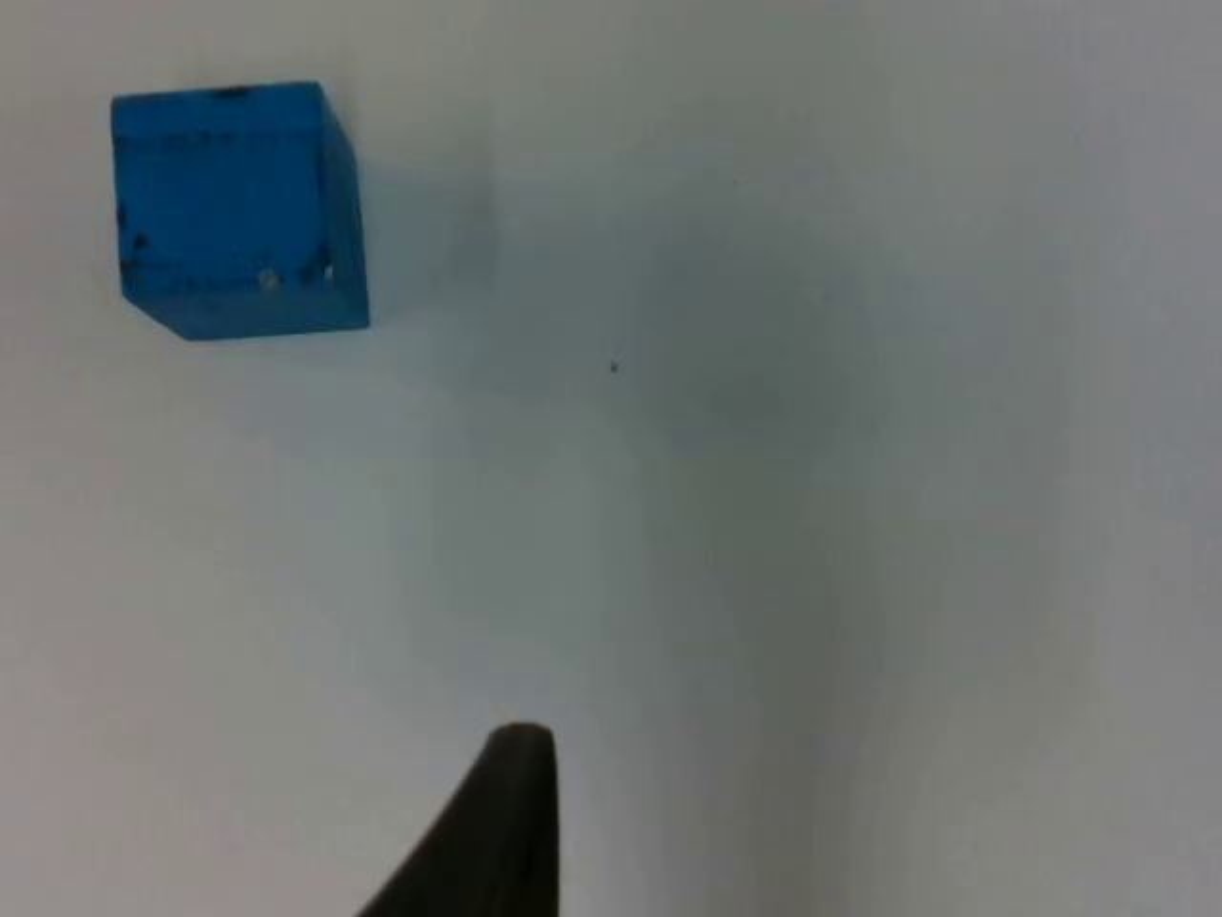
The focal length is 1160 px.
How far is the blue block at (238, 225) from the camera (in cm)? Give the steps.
Real size ~ 6.5 cm
Edge pixels: (229, 89), (247, 336)
Size in pixels = sqrt((247 - 229)**2 + (336 - 89)**2) = 248 px
Distance = focal length * real size / size in pixels = 1160 * 6.5 / 248 = 30.4 cm
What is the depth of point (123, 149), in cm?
28.1
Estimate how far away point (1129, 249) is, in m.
0.34
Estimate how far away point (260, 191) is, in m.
0.28
